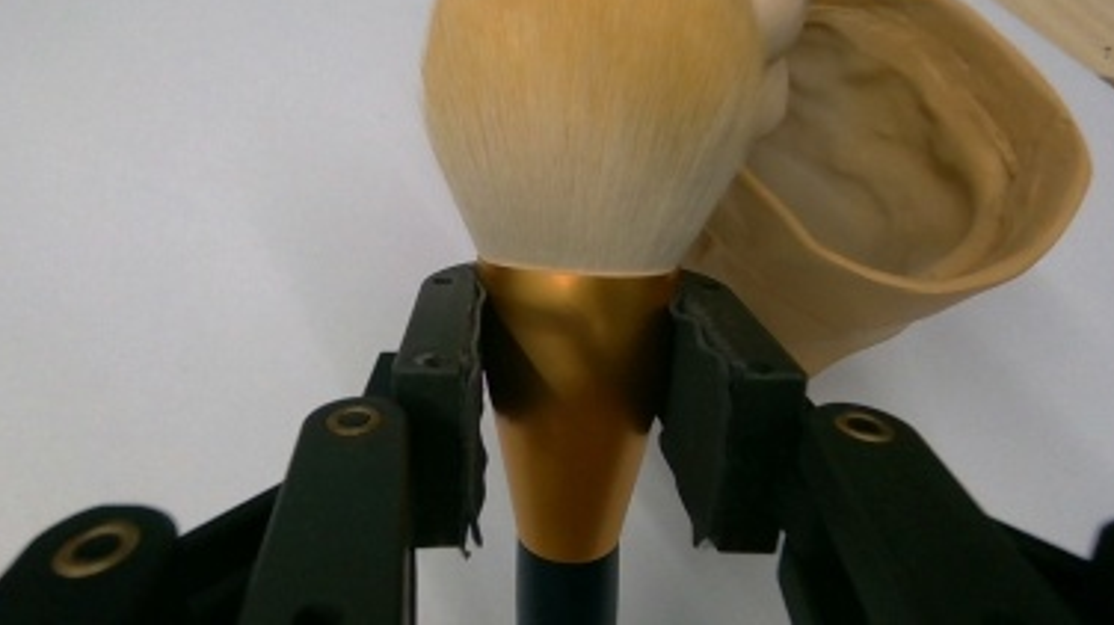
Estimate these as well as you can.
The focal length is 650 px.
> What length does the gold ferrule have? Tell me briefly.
close to 4.0 cm
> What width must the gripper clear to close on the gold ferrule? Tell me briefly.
Somewhere near 2.1 cm.
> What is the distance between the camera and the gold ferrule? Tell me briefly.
Maybe 8.3 cm.
